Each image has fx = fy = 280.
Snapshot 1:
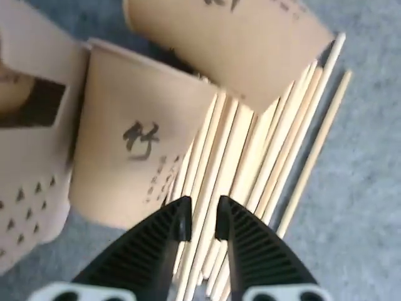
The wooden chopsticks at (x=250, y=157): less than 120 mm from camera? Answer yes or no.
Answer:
no
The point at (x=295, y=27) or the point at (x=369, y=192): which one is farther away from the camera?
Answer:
the point at (x=369, y=192)
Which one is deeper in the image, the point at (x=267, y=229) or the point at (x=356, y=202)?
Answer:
the point at (x=356, y=202)
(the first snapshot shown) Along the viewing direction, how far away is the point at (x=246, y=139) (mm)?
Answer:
201 mm
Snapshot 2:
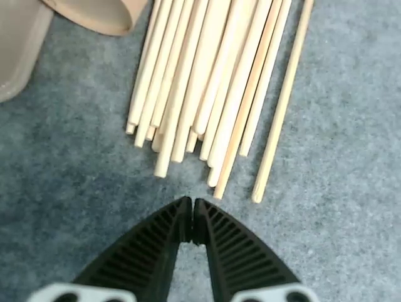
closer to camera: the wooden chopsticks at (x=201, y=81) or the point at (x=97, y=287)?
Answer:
the point at (x=97, y=287)
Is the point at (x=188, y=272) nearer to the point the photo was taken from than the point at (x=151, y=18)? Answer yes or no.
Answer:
yes
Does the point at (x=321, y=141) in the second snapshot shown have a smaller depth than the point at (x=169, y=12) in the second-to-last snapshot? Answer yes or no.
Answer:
no
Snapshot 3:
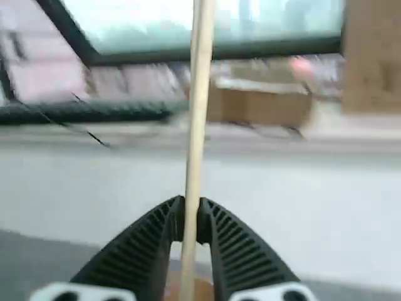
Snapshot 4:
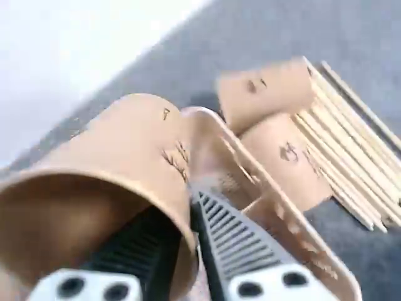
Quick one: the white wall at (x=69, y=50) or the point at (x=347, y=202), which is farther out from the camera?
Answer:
the white wall at (x=69, y=50)
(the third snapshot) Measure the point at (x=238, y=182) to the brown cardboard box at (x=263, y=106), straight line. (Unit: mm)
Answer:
135 mm
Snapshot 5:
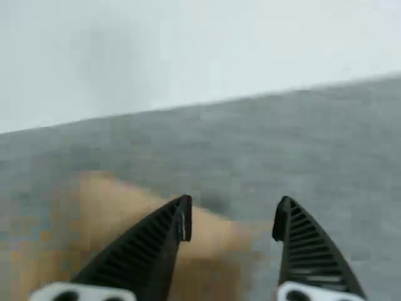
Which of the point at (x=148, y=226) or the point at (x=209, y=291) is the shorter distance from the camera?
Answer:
the point at (x=148, y=226)
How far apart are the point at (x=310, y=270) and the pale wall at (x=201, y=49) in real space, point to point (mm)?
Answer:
163 mm
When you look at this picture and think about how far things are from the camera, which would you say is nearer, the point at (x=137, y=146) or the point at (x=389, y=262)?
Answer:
the point at (x=389, y=262)
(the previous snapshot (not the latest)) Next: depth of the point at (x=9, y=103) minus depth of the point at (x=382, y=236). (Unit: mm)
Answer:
79 mm
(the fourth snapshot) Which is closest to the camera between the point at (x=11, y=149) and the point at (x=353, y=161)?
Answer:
the point at (x=353, y=161)
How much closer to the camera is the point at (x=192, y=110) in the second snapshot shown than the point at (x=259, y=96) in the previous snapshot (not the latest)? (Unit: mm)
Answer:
122 mm
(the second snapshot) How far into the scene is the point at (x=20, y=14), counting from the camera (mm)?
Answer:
151 mm
